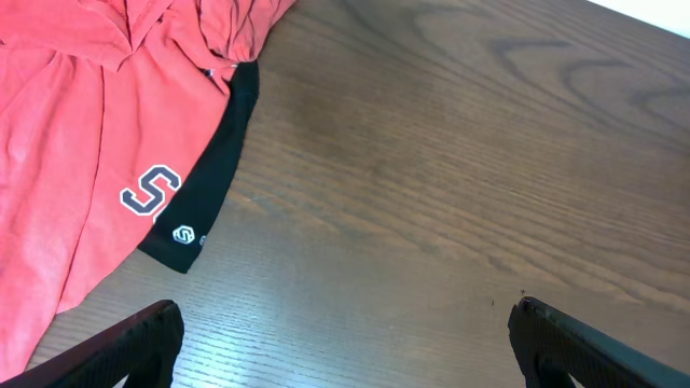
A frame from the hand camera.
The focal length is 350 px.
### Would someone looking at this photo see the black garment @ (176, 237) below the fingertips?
No.

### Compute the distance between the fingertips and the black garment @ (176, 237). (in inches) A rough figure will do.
The black garment @ (176, 237) lies roughly 11 in from the fingertips.

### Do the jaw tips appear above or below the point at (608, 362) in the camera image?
The jaw tips appear above the point at (608, 362) in the camera image.

